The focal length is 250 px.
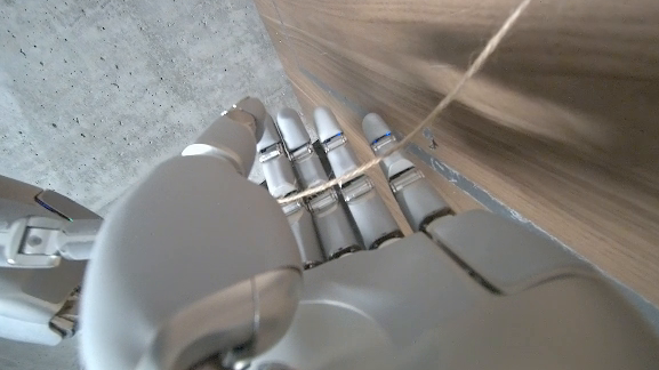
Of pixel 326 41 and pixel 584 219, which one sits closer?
pixel 584 219

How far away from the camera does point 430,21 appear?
0.174m

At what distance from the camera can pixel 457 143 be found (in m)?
0.214

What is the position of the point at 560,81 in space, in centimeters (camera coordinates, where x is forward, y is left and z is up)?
(12.5, -10.5, 4.3)

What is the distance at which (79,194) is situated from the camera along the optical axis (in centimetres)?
70.7

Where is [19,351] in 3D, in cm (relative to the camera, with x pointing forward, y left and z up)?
(86.0, 115.3, -56.9)

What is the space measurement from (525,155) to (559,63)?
0.182 ft

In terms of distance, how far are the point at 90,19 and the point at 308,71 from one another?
518 millimetres

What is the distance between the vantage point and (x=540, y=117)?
5.58 inches

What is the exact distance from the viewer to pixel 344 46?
313 millimetres

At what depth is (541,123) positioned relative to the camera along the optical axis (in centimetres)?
14.3

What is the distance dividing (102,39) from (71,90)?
0.470 feet

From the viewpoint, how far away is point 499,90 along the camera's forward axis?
15.5cm

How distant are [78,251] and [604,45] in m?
0.251

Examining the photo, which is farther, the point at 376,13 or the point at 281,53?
the point at 281,53

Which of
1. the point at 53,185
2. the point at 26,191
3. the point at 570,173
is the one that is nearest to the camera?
the point at 570,173

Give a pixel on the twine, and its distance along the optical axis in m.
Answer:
(474, 65), 0.161 m

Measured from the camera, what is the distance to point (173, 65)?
66.0 centimetres
